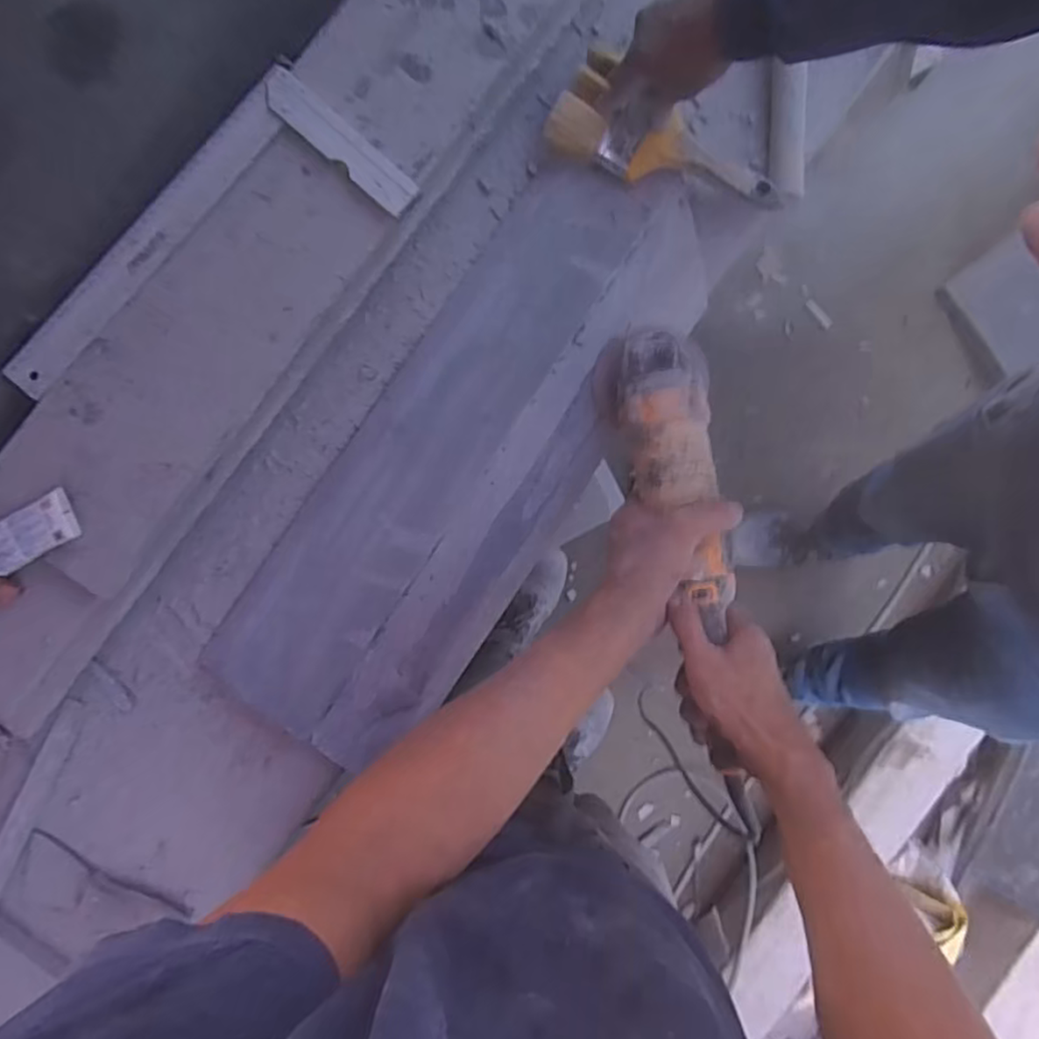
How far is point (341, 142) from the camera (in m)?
0.547
